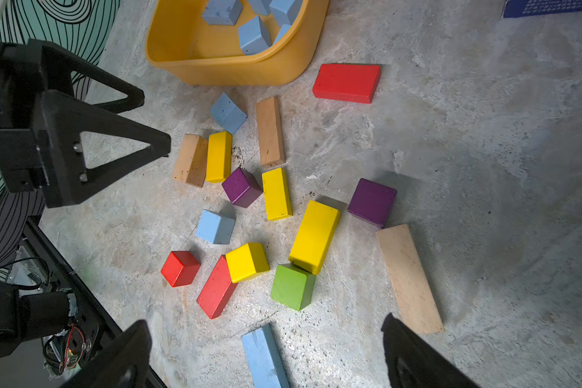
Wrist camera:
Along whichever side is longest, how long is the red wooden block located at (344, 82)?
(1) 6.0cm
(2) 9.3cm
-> (1)
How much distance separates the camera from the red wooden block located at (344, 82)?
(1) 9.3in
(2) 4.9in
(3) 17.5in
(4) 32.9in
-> (1)
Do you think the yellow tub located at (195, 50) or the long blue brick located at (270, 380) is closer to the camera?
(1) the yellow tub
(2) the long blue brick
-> (2)
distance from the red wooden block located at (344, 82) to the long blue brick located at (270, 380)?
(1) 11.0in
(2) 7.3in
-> (1)
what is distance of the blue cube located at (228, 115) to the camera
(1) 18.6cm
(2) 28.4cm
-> (2)
